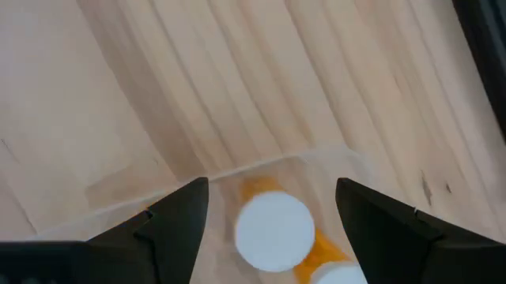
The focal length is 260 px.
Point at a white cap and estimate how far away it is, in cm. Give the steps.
Pixel: (274, 225)
Opposite edges: (235, 231), (314, 231)
Size in the image = 314 - 235 = 79 px
Physical size ≈ 4.5 cm
Distance from the camera = focal length × physical size / size in the image = 260 × 4.5 / 79 = 14.8 cm
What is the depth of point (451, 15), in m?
0.226
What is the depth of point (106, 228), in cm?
20.7
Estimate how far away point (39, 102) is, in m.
0.196
